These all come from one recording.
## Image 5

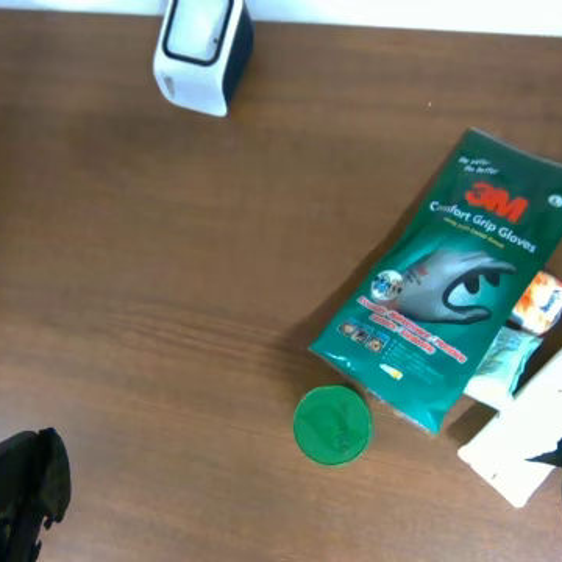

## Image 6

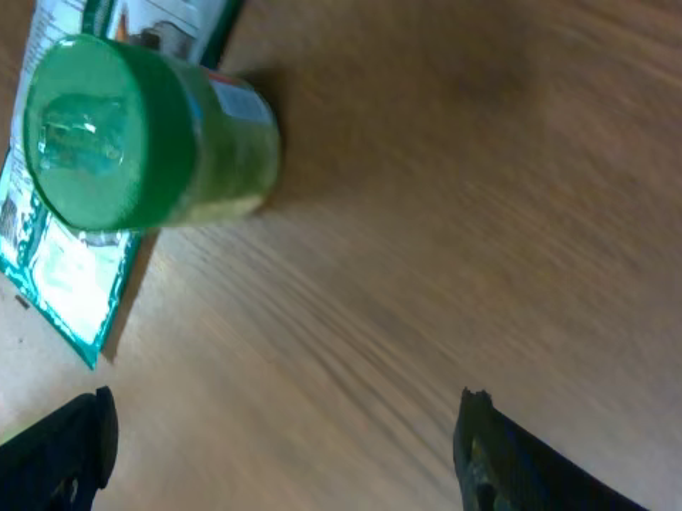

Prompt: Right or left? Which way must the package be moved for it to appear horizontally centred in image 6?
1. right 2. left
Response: 1. right

